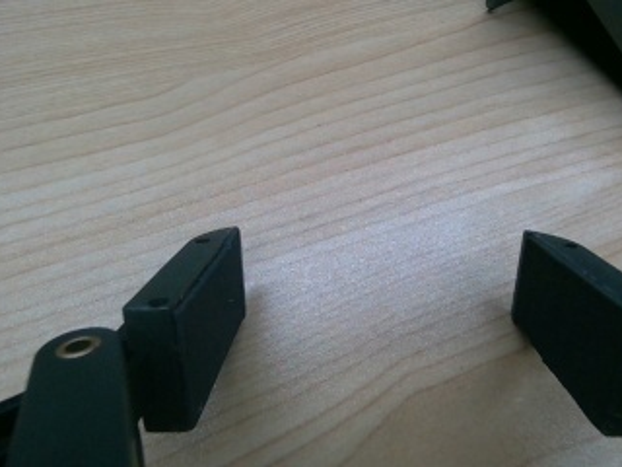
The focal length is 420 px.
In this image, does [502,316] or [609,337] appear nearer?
[609,337]

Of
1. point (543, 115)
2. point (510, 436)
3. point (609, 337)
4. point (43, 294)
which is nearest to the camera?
point (609, 337)

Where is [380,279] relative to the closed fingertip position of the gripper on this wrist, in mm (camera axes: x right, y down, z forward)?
(1, 5, 0)

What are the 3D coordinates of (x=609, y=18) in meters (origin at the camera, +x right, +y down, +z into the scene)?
(0.097, -0.070, 0.130)

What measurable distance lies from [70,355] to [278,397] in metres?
0.050

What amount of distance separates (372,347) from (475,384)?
0.026 metres

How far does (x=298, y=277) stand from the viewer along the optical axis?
11.4 cm

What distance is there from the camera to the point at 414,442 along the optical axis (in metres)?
0.093

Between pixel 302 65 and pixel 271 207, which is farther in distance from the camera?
pixel 302 65

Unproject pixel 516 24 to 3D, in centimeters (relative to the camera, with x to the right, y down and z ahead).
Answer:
(8.1, -8.3, 16.1)

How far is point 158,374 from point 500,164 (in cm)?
11.3

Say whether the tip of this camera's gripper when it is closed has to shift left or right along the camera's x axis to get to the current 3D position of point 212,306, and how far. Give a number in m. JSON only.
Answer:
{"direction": "left", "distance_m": 0.035}

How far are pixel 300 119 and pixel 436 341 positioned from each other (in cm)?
8.3

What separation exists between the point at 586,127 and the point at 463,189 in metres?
0.052

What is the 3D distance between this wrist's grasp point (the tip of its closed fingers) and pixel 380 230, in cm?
1.1

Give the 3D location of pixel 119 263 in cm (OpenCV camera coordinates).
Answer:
(-5.2, 0.8, 11.9)

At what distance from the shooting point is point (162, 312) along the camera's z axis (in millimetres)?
64

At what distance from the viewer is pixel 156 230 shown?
0.123m

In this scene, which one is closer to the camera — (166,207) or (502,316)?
(502,316)

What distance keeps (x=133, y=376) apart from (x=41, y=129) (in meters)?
0.113

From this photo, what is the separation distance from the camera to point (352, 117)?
14.1cm

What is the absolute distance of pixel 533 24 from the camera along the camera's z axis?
161 mm

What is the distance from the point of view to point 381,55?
0.155 meters

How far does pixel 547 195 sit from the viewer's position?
0.123 m

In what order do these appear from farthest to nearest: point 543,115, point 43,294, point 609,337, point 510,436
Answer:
point 543,115, point 43,294, point 510,436, point 609,337

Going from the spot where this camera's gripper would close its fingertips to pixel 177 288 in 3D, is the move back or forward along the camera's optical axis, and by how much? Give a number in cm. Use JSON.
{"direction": "back", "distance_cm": 4.3}

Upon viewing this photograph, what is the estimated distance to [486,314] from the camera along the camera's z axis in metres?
0.106
